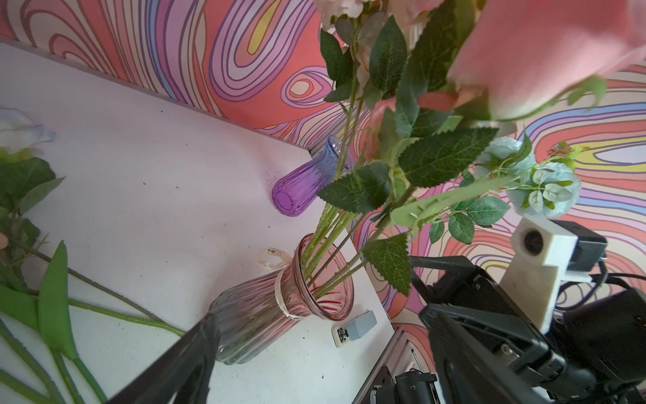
If the gripper moves 0.04m in the direction it points, is it still short of the green stem seen at (77, 361), or not? (Y/N)
Y.
Where do I need to move, side to side and up and down, to be pointing at the green stem seen at (77, 361)? (in meters) Tell me briefly.
Shift it 0.255m to the left and 0.158m down.
